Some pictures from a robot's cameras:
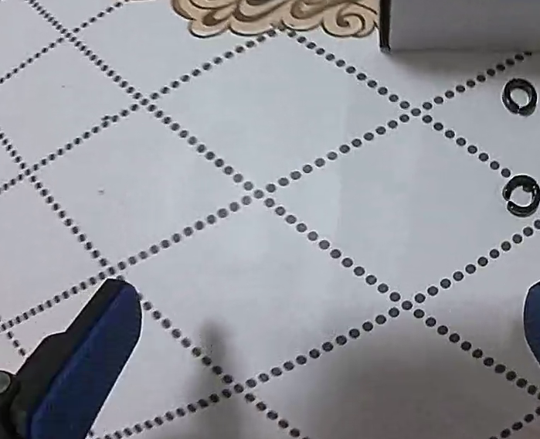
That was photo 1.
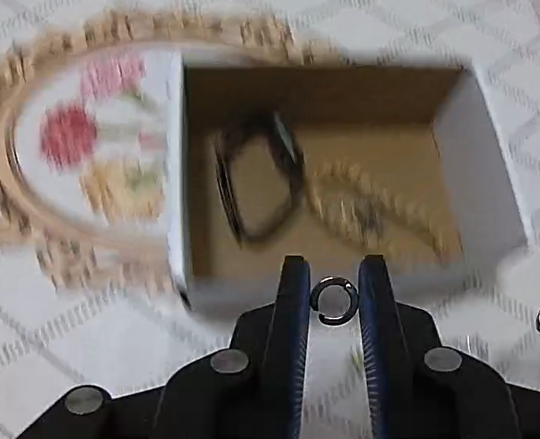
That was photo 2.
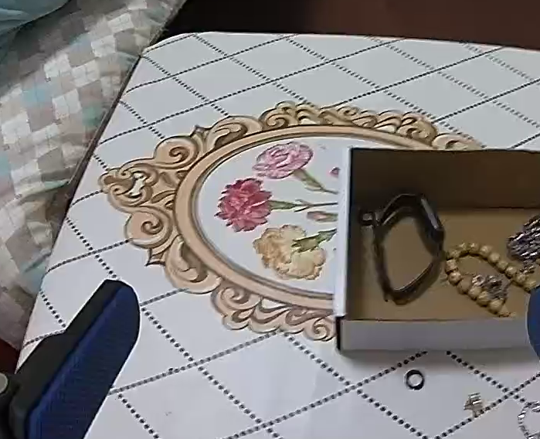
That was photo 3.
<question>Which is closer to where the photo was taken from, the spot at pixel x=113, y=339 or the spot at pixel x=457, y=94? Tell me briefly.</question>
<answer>the spot at pixel x=113, y=339</answer>
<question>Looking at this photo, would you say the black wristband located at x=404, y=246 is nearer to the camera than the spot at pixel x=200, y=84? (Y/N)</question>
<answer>Y.</answer>
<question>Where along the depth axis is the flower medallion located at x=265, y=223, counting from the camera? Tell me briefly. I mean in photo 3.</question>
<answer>Roughly 15in from the viewpoint.</answer>
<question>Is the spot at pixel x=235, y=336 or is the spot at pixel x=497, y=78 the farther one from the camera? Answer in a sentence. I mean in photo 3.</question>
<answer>The spot at pixel x=497, y=78 is more distant.</answer>
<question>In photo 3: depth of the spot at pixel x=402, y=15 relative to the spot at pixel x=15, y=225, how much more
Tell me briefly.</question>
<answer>About 31in further away.</answer>
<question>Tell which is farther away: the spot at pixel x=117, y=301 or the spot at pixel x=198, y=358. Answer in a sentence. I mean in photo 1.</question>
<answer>The spot at pixel x=198, y=358 is more distant.</answer>
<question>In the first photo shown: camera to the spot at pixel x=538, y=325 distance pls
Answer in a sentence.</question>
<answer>It's roughly 4in from the lens.</answer>
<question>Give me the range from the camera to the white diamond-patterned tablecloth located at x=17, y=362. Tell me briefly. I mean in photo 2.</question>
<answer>Roughly 10in from the viewpoint.</answer>
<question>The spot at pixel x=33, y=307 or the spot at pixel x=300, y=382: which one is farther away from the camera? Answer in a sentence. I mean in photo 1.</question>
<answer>The spot at pixel x=33, y=307 is the more distant one.</answer>
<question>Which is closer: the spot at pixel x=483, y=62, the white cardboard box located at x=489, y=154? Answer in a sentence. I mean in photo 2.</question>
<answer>The white cardboard box located at x=489, y=154 is nearer the lens.</answer>
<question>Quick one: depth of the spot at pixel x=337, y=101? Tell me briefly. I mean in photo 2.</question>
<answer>Close to 11in.</answer>
